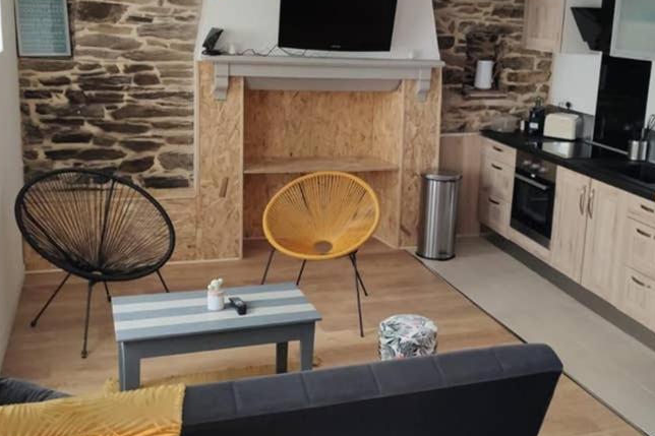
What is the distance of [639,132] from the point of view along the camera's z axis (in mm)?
5520

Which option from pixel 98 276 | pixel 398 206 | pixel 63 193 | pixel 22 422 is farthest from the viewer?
pixel 398 206

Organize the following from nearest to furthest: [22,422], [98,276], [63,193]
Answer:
[22,422]
[98,276]
[63,193]

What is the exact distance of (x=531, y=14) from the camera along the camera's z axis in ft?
20.4

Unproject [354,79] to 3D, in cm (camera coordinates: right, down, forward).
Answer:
(21, -106, 595)

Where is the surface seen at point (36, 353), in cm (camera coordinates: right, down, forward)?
(-156, 72, 442)

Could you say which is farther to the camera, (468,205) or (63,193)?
(468,205)

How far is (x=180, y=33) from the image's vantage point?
5.67 metres

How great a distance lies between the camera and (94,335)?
15.3 feet

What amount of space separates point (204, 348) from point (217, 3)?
286 cm

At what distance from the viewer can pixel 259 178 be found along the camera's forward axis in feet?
20.9

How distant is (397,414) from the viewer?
7.45ft

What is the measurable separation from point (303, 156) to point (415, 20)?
142 cm

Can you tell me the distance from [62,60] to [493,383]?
167 inches

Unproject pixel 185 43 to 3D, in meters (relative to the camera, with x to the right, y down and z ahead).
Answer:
(-1.02, -1.26, 5.70)

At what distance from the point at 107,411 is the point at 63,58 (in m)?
3.99

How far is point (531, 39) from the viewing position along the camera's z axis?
6.23 m

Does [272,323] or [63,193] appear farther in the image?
[63,193]

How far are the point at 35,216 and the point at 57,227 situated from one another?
0.55 ft

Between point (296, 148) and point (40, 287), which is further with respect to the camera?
point (296, 148)

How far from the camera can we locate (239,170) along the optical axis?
19.1ft

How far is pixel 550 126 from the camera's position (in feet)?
20.0

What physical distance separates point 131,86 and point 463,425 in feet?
13.4
